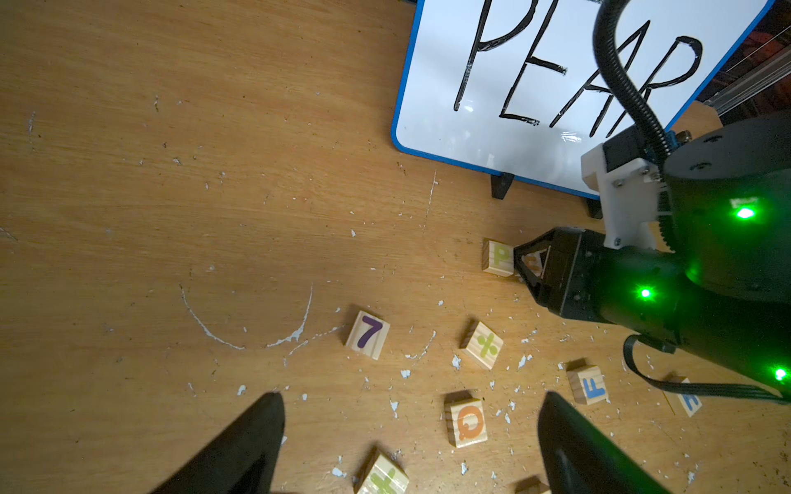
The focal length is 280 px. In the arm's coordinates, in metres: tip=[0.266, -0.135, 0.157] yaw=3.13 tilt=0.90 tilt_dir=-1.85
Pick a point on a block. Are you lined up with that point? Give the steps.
Block: at (369, 330)
Where the gripper would land, going straight down: (344, 383)
Error right in the image ~ 0.017 m
Error up in the image ~ 0.038 m
Image right, in the arm's axes = (cos(yaw), sin(yaw)) = (cos(3.13), sin(3.13)) = (-1.000, 0.012)
Image up, in the arm's axes = (-sin(yaw), cos(yaw)) = (-0.012, -1.000)
Move = error right * image right + error up * image up = 0.017 * (-1.000, 0.012) + 0.038 * (-0.012, -1.000) = (-0.017, -0.038) m
Goal = tip + move = (0.266, -0.135) + (-0.017, -0.038) = (0.249, -0.173) m
Length of the move = sqrt((-0.017)**2 + (-0.038)**2) = 0.042 m
Lined up (within 0.02 m)? 0.042 >= 0.02, so no
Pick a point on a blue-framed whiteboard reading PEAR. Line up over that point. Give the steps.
Blue-framed whiteboard reading PEAR: at (506, 103)
Where the gripper would land, going straight down: (344, 383)
Error right in the image ~ 0.134 m
Error up in the image ~ 0.242 m
Image right, in the arm's axes = (cos(yaw), sin(yaw)) = (cos(3.13), sin(3.13)) = (-1.000, 0.012)
Image up, in the arm's axes = (-sin(yaw), cos(yaw)) = (-0.012, -1.000)
Move = error right * image right + error up * image up = 0.134 * (-1.000, 0.012) + 0.242 * (-0.012, -1.000) = (-0.137, -0.240) m
Goal = tip + move = (0.266, -0.135) + (-0.137, -0.240) = (0.129, -0.375) m
Length of the move = sqrt((-0.137)**2 + (-0.240)**2) = 0.276 m
Lined up before moving (within 0.02 m)? 0.276 >= 0.02, so no
